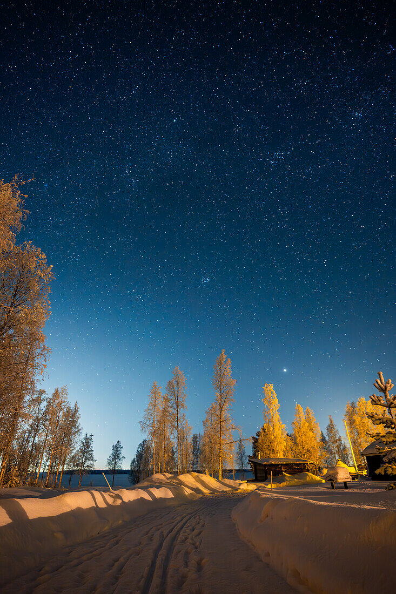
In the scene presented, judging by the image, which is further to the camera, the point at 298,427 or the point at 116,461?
the point at 116,461

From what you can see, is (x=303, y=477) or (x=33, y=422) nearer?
(x=33, y=422)

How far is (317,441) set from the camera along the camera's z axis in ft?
127

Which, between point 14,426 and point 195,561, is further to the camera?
point 14,426

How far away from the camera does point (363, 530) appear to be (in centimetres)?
292

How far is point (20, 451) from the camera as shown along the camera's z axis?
947 inches

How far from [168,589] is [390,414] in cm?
726

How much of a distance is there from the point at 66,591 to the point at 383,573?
442 centimetres

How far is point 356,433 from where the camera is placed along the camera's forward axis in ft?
134

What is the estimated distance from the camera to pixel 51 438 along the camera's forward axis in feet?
92.5

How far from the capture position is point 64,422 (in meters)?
30.4

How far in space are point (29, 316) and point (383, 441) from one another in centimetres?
1305

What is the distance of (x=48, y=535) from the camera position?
580 centimetres

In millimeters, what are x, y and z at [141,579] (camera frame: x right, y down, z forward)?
(-971, 4839, 4293)

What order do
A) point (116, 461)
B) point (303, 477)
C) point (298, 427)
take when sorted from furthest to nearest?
1. point (116, 461)
2. point (298, 427)
3. point (303, 477)

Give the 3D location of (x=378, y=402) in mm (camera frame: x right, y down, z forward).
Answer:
(5472, 3194, 7586)

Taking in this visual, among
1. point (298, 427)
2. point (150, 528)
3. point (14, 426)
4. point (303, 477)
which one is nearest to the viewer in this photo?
point (150, 528)

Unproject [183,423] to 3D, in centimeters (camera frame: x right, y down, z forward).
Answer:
(-209, 1873, 3725)

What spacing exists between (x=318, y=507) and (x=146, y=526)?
7.29 metres

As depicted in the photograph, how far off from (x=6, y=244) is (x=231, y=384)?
25.4 m

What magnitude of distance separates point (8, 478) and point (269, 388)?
30995 millimetres

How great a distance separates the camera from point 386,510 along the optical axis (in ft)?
9.45

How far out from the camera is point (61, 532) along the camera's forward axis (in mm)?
6191
